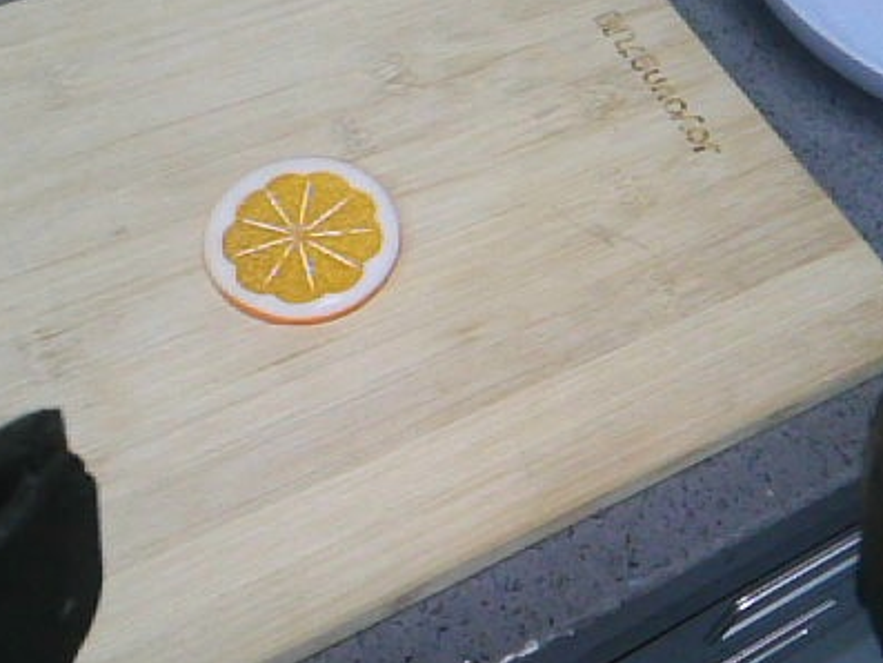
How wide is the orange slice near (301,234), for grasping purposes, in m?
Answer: 0.056 m
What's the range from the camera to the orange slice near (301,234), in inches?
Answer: 12.7 in
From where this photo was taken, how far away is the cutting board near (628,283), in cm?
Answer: 32.6 cm
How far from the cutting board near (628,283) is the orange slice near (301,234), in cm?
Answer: 9.8 cm
